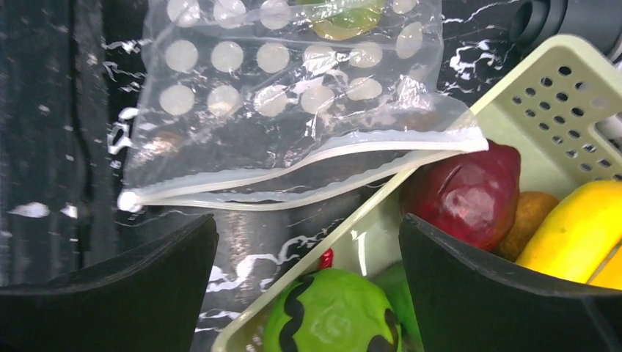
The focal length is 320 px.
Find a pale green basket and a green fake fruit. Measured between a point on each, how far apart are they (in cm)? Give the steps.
Pale green basket: pixel (538, 113), depth ≈ 24.4 cm
Green fake fruit: pixel (331, 314), depth ≈ 16.1 cm
Difference in the image plane ≈ 20.5 cm
Depth difference = 24.4 - 16.1 = 8.3 cm
Distance = √(difference in the image plane² + depth difference²) = √(20.5² + 8.3²) = 22.1 cm
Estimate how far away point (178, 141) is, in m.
0.28
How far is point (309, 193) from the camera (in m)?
0.23
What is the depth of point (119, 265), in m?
0.09
